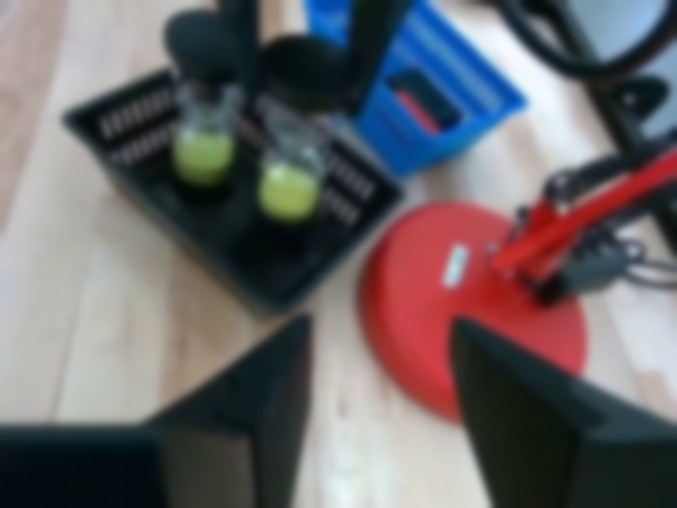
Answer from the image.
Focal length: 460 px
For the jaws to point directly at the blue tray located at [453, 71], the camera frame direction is up.
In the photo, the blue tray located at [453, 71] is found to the right of the gripper.
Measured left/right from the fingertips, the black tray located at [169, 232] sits 0.108 m to the left.
